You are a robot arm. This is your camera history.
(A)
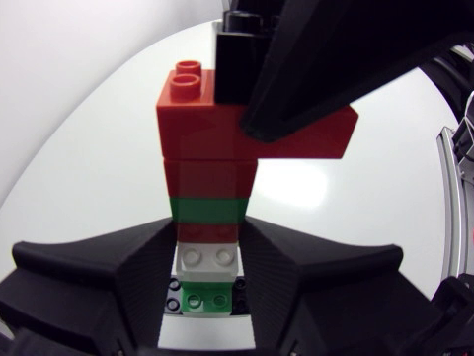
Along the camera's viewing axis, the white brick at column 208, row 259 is 10.9 cm out.
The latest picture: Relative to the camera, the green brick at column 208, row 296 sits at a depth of 12.4 cm.
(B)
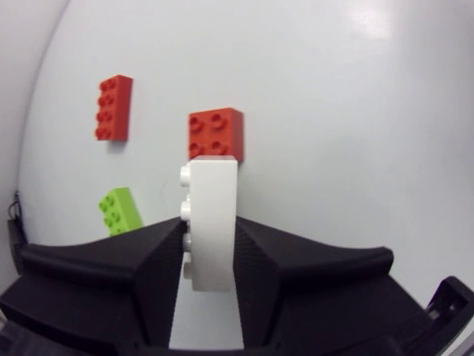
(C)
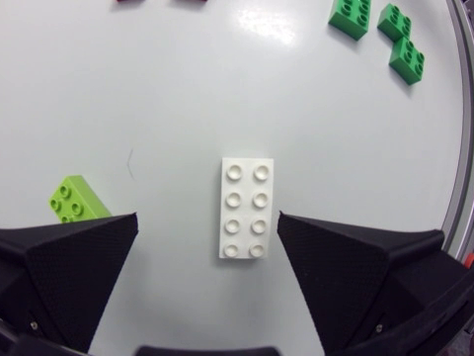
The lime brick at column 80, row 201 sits 12.8 cm from the camera.
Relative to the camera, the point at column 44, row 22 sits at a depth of 12.9 cm.
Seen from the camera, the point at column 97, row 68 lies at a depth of 14.0 cm.
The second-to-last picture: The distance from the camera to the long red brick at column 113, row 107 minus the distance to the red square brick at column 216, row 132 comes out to 4.4 cm.
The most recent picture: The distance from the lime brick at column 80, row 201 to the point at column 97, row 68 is 10.8 cm.
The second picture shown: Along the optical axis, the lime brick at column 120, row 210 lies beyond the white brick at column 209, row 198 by 7.8 cm.
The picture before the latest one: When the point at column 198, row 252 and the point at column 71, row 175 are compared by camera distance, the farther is the point at column 71, row 175.
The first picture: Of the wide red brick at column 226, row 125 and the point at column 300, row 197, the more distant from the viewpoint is the point at column 300, row 197.
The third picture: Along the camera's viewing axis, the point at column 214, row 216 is 15.3 cm out.
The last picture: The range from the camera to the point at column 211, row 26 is 14.3 cm.
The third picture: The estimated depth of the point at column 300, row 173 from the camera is 15.4 cm.
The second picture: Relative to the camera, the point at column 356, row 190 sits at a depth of 11.7 cm.
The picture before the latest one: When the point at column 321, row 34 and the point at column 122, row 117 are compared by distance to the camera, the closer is the point at column 321, row 34.
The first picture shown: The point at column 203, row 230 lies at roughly 10.0 cm from the camera.
